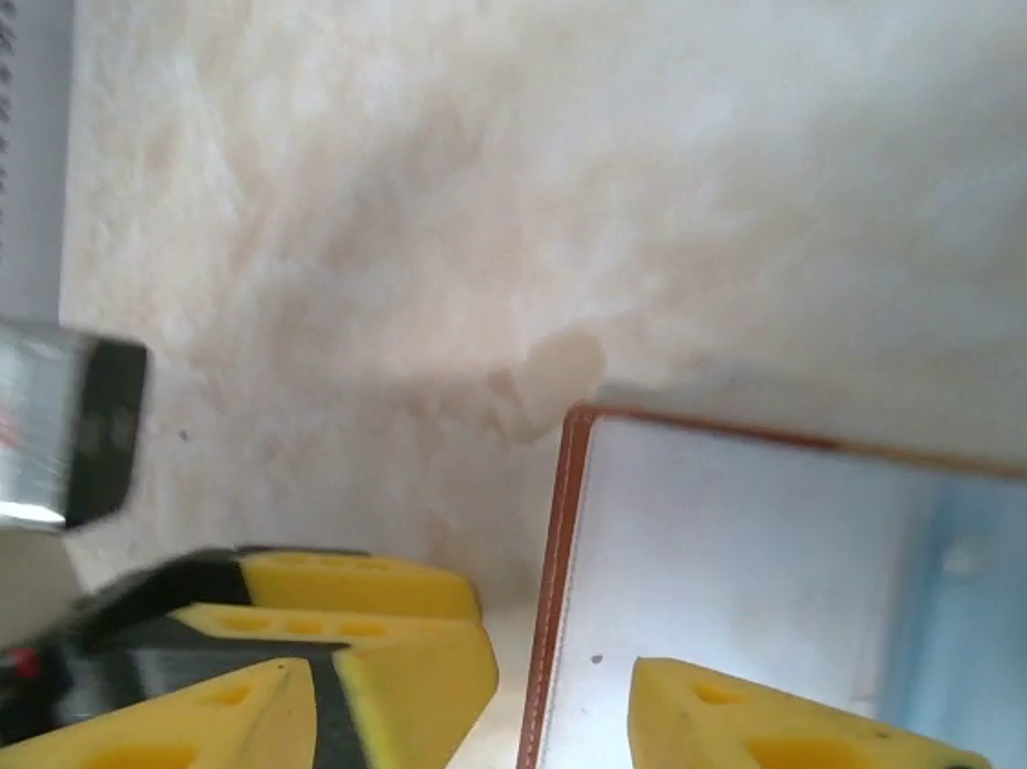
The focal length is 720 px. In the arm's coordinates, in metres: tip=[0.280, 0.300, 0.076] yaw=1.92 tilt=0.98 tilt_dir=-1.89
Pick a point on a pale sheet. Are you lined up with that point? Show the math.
Pale sheet: pixel (726, 559)
Where the gripper would land, going straight down: (748, 623)
Offset right in the image ≈ -0.004 m
Offset up in the image ≈ 0.011 m
Image right, in the arm's axes = (cos(yaw), sin(yaw)) = (cos(1.92), sin(1.92)) = (-0.342, 0.940)
Image up, in the arm's axes = (-sin(yaw), cos(yaw)) = (-0.940, -0.342)
Move = offset right × image right + offset up × image up = -0.004 × (-0.342, 0.940) + 0.011 × (-0.940, -0.342) = (-0.009, -0.008) m
Target = tip + move = (0.280, 0.300) + (-0.009, -0.008) = (0.271, 0.292) m
Length of the move = √((-0.009)² + (-0.008)²) = 0.012 m
Lined up (within 0.02 m)? 0.012 < 0.02, so yes
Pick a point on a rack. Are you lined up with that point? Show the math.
Rack: pixel (21, 431)
Where the gripper would land, going straight down: (748, 623)
Offset right in the image ≈ -0.096 m
Offset up in the image ≈ 0.038 m
Image right, in the arm's axes = (cos(yaw), sin(yaw)) = (cos(1.92), sin(1.92)) = (-0.342, 0.940)
Image up, in the arm's axes = (-sin(yaw), cos(yaw)) = (-0.940, -0.342)
Move = offset right × image right + offset up × image up = -0.096 × (-0.342, 0.940) + 0.038 × (-0.940, -0.342) = (-0.003, -0.103) m
Target = tip + move = (0.280, 0.300) + (-0.003, -0.103) = (0.277, 0.197) m
Length of the move = √((-0.003)² + (-0.103)²) = 0.103 m
Lined up (within 0.02 m)? 0.103 ≥ 0.02, so no
